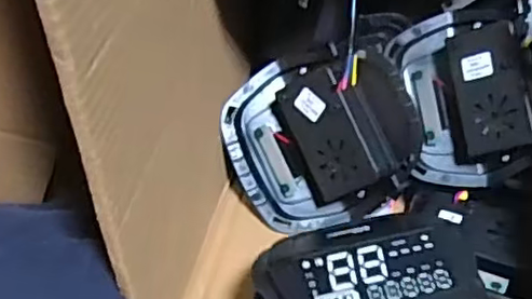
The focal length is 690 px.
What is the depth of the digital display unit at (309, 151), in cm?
49.3
